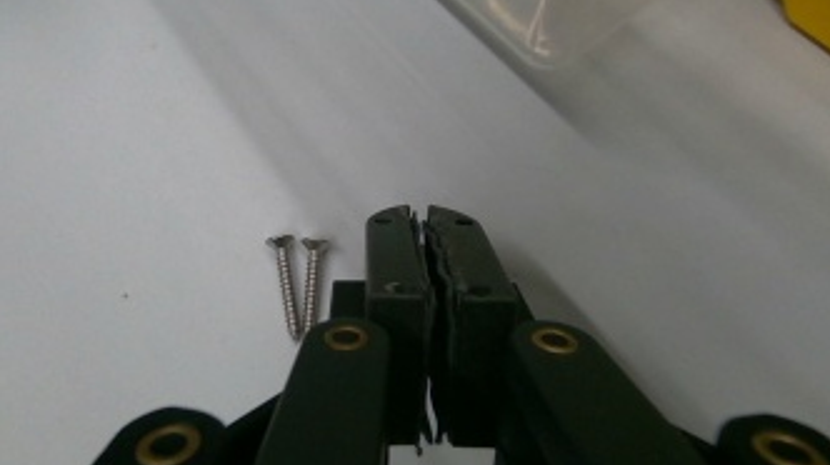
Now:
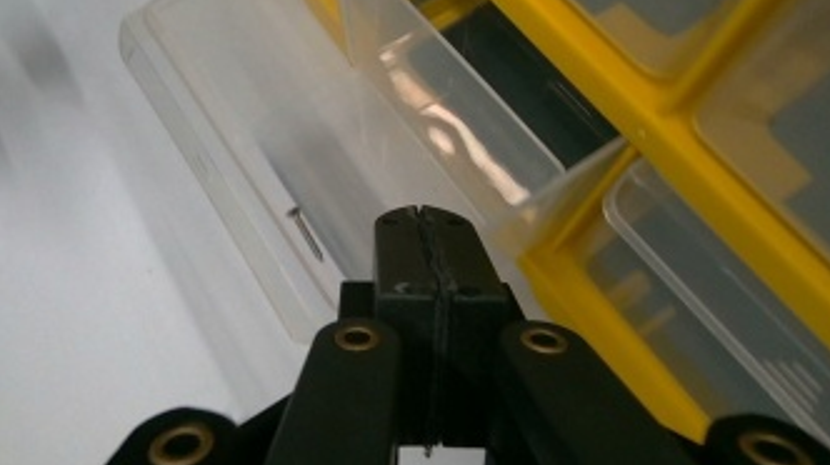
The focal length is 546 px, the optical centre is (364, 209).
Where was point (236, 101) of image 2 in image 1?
out of view
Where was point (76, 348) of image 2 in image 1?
[48, 166]
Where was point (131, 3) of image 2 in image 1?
out of view
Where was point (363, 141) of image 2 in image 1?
out of view
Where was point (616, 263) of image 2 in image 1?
out of view
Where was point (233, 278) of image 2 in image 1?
[284, 46]
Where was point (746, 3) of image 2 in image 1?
out of view
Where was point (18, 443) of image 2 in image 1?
out of view
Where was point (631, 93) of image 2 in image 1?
out of view
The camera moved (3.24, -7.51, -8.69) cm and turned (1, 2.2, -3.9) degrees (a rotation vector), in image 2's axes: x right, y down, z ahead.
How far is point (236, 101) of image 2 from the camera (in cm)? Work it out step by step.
Match in image 1: out of view, so can't triangulate
Estimated depth: about 27.4 cm
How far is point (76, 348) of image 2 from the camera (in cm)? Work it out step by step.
Match in image 1: (48, 166)
Lens distortion: small
Corrected for the turn = (48, 166) rotated by (-1, -2.2, 3.9) degrees = (23, 152)
Disparity in y = 152 - 348 = -196 px
Pixels from centre = 152 - 209 = -57 px
Depth = (focal length * move down - pixels from centre * move ahead) / disparity = (546 * (-7.51) - (-57) * (-8.69)) / (-196) = (-4100.46 - 495.33) / (-196) = -4595.79 / (-196) = 23.4 cm
